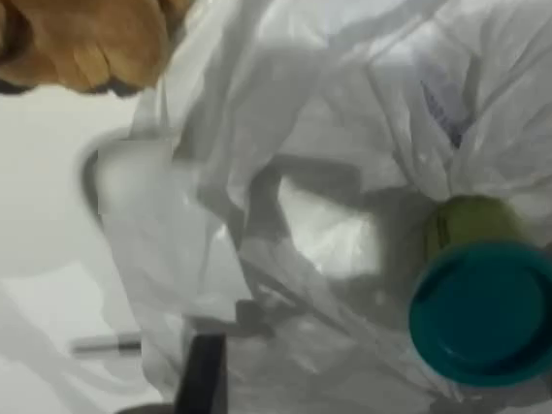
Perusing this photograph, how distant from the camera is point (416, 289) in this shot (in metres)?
0.22

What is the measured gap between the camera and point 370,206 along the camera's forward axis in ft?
0.85

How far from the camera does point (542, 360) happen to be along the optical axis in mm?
221

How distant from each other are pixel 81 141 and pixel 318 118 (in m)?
0.09

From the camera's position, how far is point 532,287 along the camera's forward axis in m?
0.21

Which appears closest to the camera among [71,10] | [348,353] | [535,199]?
[71,10]

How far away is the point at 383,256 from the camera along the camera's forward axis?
26.7 centimetres

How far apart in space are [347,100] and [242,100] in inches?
2.16

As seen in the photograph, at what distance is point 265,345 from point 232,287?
2.8 centimetres

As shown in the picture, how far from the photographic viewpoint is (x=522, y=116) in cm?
24.2

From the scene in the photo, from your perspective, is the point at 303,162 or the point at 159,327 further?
the point at 159,327

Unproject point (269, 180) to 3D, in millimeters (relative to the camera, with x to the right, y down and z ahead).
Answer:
(-2, -9, 257)

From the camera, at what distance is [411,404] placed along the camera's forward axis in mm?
283

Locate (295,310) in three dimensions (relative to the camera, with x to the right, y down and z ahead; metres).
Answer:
(0.007, 0.040, 0.272)

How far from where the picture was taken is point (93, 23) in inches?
7.82

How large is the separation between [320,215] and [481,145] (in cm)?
6.2

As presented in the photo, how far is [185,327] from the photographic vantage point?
10.88 inches

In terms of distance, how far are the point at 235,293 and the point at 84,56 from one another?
0.340 ft

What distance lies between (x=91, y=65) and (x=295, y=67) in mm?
58

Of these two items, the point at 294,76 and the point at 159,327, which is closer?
the point at 294,76

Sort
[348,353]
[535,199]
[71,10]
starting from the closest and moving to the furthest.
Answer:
[71,10] → [535,199] → [348,353]

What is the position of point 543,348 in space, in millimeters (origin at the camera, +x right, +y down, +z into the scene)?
(85, 45, 222)

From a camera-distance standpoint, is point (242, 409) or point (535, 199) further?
point (242, 409)
